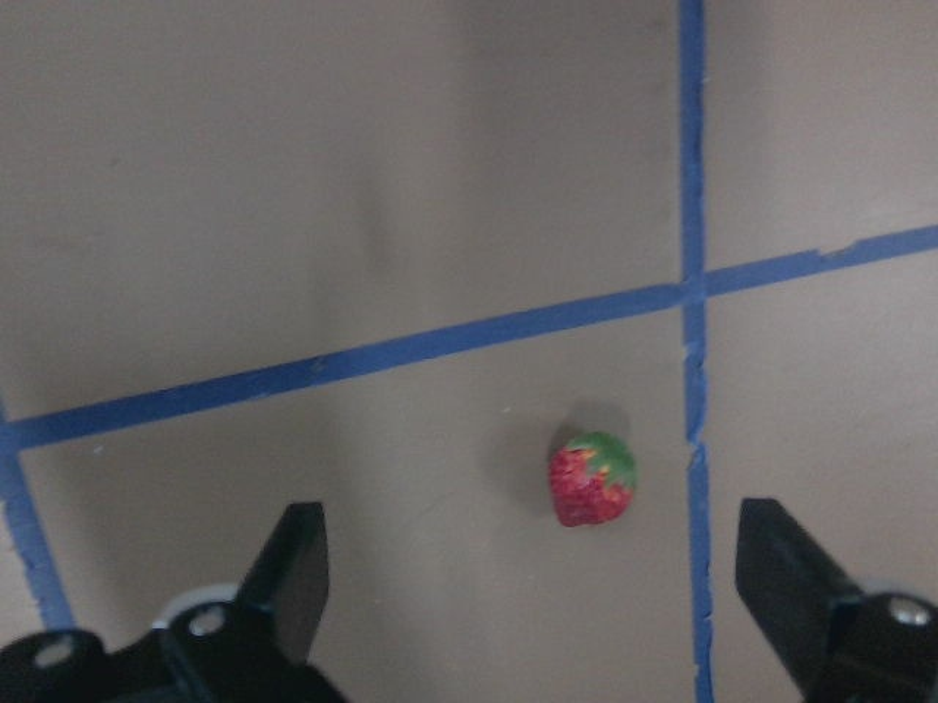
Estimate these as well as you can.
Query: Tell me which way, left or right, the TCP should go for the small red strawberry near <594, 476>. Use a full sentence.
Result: Relative to the end effector, the small red strawberry near <594, 476> falls on the right.
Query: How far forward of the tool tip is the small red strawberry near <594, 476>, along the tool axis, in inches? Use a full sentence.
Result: Along the gripper's pointing direction, the small red strawberry near <594, 476> lies ahead of the fingertips by 3 in.
